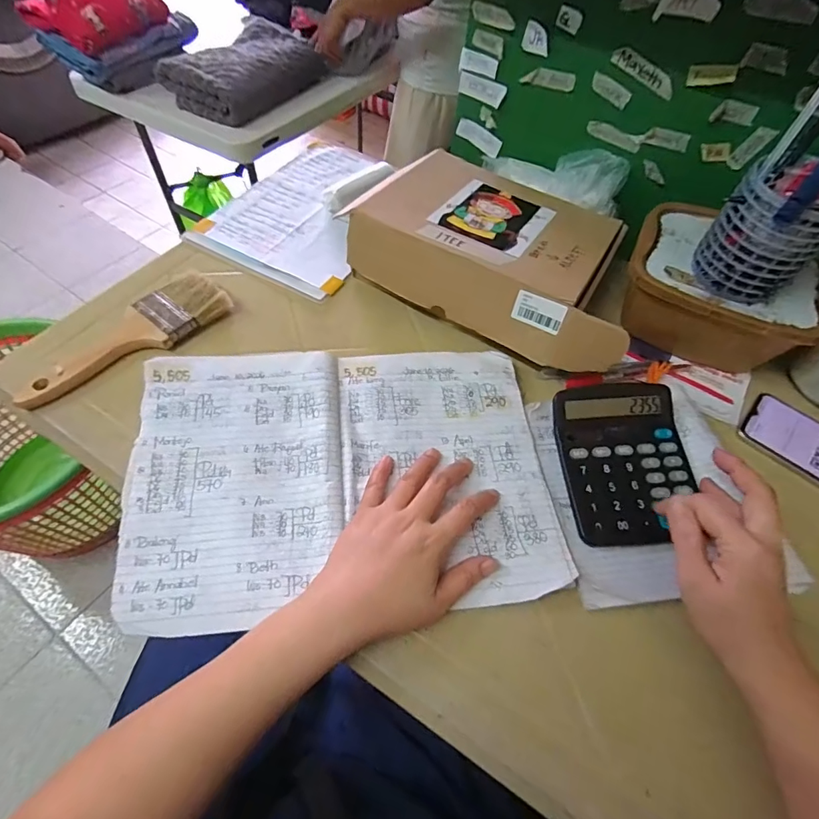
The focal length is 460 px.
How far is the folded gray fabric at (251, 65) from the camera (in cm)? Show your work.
Edge pixels: (179, 109), (312, 45)
Actual size across the view ≈ 34.4 cm
Apparent size = √((312 − 179)² + (109 − 45)²) = 148 px
Depth = focal length × actual size / apparent size = 460 × 34.4 / 148 = 106.9 cm
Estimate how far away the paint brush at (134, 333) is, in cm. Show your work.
Edge pixels: (16, 407), (218, 284)
Actual size across the view ≈ 24.6 cm
Apparent size = √((218 − 16)² + (407 − 284)²) = 237 px
Depth = focal length × actual size / apparent size = 460 × 24.6 / 237 = 47.7 cm
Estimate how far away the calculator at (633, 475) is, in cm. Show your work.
Edge pixels: (622, 382), (622, 547)
Actual size across the view ≈ 15.1 cm
Apparent size = 547 − 382 = 165 px
Depth = focal length × actual size / apparent size = 460 × 15.1 / 165 = 42.1 cm
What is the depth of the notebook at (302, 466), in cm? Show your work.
Edge pixels: (113, 580), (575, 565)
Actual size across the view ≈ 41.7 cm
Apparent size = √((575 − 113)² + (580 − 565)²) = 462 px
Depth = focal length × actual size / apparent size = 460 × 41.7 / 462 = 41.5 cm
